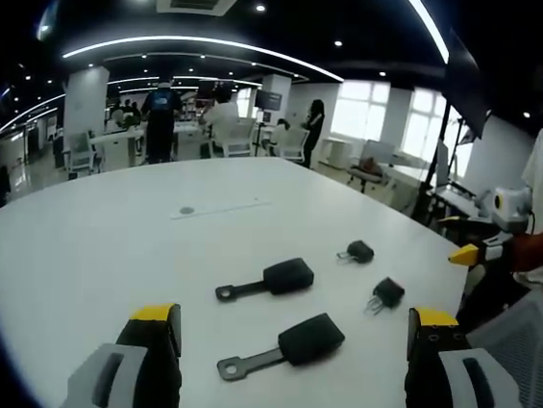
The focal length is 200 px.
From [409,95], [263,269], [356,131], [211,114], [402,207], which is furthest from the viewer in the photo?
[356,131]

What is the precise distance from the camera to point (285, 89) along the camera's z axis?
5.83 m

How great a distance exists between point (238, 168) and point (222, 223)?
507 millimetres

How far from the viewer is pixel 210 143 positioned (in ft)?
8.45

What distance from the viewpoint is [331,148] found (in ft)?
14.59

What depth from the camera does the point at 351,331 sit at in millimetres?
235

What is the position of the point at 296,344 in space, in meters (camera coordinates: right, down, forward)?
(0.025, 0.164, 0.195)

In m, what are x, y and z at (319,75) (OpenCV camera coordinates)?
(1.310, -3.800, 5.008)

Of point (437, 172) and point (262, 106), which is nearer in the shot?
point (437, 172)

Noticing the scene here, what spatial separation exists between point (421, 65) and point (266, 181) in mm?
4161

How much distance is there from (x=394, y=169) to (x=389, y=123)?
2.95m

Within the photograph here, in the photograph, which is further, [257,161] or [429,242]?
[257,161]

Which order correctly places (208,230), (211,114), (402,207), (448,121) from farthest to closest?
(211,114) → (402,207) → (448,121) → (208,230)

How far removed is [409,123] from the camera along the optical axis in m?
3.49

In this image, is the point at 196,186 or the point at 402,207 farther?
the point at 402,207

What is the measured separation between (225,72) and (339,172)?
4.80 metres

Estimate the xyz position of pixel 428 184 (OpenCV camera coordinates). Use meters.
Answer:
(0.787, -0.110, 0.805)

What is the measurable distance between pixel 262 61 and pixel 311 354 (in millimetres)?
5925

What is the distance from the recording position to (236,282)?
0.31m

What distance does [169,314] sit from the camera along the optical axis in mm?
84

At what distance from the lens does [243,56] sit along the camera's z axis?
4224 millimetres

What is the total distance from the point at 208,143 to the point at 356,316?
3093mm

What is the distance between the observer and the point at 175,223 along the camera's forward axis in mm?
451
